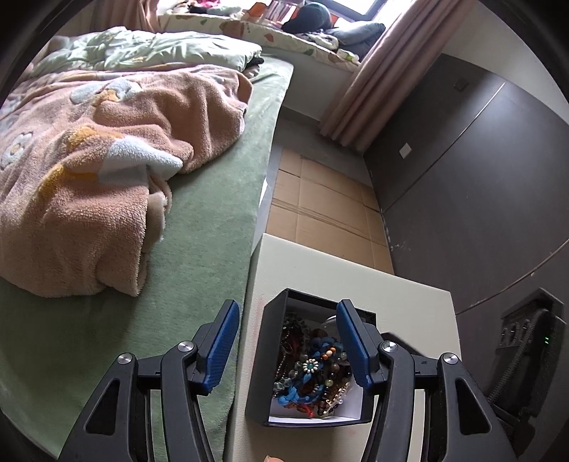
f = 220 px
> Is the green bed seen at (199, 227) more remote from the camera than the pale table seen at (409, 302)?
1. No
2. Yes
1. No
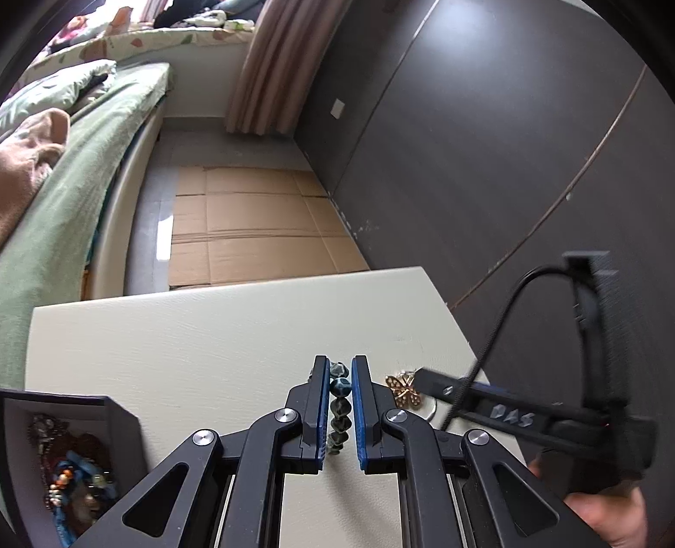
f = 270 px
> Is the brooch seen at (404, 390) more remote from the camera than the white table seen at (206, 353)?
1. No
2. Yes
2. Yes
